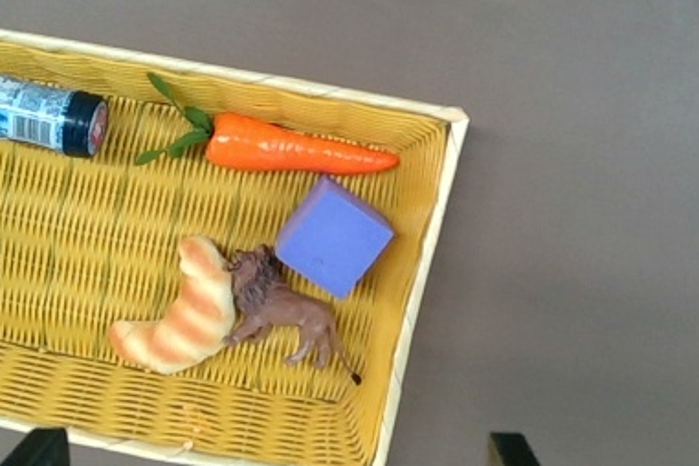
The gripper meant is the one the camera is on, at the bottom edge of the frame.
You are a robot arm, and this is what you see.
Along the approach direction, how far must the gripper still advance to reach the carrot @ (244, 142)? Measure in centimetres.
36.9 centimeters
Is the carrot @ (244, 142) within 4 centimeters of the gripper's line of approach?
no
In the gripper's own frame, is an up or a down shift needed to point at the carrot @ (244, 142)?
up
